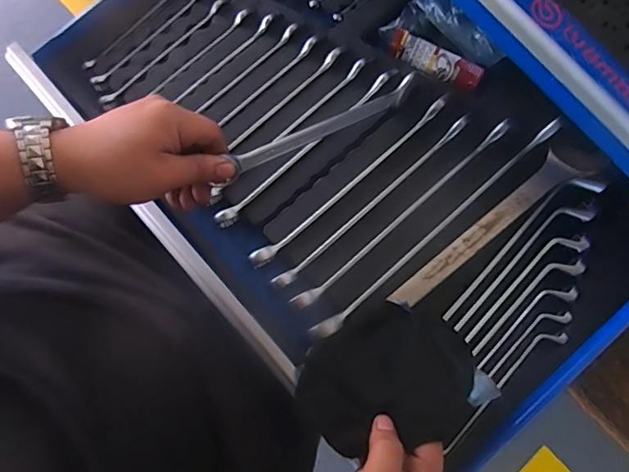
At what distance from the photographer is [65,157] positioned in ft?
1.065

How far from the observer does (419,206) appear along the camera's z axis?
1.543 feet

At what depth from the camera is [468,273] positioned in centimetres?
45.6

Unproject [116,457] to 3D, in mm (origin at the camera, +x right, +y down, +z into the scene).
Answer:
(-164, 184, 394)

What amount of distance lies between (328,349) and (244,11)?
0.357 metres

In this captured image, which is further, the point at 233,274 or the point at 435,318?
the point at 233,274

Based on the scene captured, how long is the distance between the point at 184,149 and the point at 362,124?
0.197 m

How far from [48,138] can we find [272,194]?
0.685 feet

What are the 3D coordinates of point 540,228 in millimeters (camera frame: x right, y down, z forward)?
(224, -8, 468)

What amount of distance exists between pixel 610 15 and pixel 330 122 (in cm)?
22.4

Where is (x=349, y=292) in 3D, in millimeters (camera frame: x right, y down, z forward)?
(34, 54, 457)

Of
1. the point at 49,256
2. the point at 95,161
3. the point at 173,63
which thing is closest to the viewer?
the point at 95,161

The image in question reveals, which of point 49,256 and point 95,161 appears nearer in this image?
point 95,161

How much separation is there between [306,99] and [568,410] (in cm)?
117.3

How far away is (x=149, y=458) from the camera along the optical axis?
0.401 metres

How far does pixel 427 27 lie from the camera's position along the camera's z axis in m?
0.490

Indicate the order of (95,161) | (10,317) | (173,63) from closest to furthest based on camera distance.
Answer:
(95,161) → (10,317) → (173,63)

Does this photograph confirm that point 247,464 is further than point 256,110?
No

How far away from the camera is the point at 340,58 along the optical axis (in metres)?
0.485

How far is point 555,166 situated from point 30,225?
0.513 m

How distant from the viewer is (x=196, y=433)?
16.25 inches

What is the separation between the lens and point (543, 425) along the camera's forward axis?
126.0 cm

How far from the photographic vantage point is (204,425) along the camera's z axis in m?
0.414
